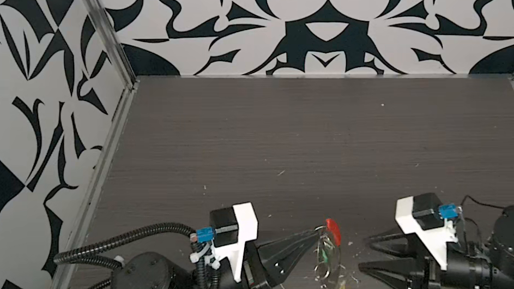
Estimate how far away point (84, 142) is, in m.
1.049
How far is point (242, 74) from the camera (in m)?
1.266
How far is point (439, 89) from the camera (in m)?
1.242
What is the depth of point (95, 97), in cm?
112.0
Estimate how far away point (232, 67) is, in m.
1.247
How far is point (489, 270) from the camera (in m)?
0.482
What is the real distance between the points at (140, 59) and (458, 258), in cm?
106.3
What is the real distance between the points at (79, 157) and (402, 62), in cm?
91.9
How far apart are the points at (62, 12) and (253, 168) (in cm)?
58.2
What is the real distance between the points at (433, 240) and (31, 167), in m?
0.806
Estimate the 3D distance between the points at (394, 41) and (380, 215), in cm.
81.0
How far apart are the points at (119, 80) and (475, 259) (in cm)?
111.6
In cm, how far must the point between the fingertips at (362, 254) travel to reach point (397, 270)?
6.4
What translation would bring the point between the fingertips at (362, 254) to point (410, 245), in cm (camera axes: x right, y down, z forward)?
6.3, -1.3, -0.4
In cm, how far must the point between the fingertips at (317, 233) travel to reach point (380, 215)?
9.3
